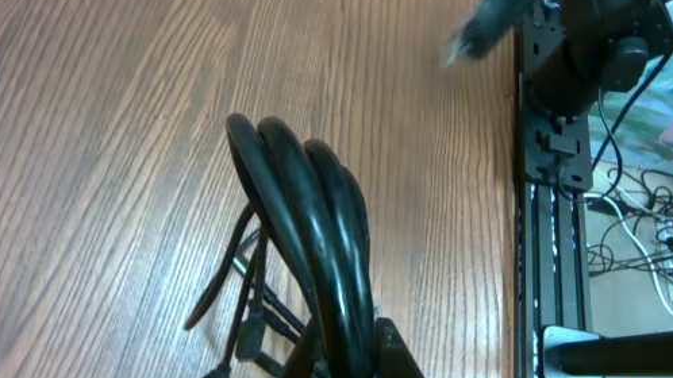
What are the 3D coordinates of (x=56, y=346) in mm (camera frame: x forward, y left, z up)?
(315, 193, -109)

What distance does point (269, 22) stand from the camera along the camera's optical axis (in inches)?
17.64

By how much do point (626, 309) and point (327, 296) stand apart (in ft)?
4.89

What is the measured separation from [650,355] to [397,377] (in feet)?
0.93

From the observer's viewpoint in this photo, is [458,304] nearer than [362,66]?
Yes

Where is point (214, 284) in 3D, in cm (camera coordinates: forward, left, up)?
(34.4, 9.3, -7.3)

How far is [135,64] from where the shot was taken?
408 mm

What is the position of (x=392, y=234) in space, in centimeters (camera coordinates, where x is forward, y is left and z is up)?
(37.9, -4.9, -3.9)

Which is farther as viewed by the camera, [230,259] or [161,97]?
[161,97]

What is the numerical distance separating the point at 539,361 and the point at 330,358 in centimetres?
33.1

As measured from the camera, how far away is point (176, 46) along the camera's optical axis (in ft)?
1.38

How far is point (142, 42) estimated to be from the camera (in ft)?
1.37

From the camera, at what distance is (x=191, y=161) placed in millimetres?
380

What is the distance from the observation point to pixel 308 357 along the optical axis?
73 millimetres

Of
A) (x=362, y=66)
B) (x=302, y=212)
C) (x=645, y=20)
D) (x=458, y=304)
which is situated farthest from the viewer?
(x=362, y=66)

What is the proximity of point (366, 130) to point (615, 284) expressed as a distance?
1.23 meters

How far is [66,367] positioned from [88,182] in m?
0.14

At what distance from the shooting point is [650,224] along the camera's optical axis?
1383 millimetres

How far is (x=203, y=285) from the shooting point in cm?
34.3

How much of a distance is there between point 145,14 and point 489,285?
40.9cm

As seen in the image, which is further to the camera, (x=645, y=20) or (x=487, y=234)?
(x=487, y=234)

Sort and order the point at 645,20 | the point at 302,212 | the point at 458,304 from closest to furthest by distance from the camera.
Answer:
the point at 302,212 < the point at 645,20 < the point at 458,304

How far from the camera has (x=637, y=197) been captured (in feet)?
4.71
